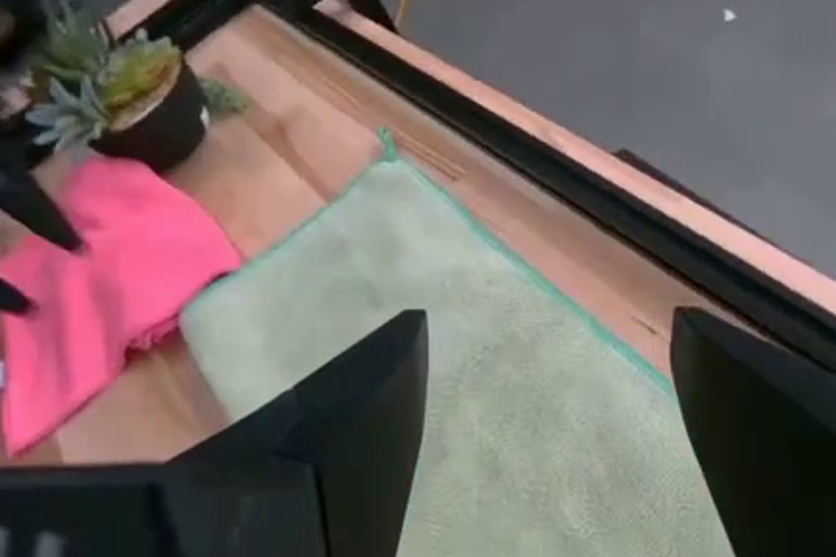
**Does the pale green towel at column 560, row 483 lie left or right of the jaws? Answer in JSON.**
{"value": "right"}

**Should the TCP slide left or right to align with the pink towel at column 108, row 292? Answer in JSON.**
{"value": "left"}

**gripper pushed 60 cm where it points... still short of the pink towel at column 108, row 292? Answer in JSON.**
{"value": false}

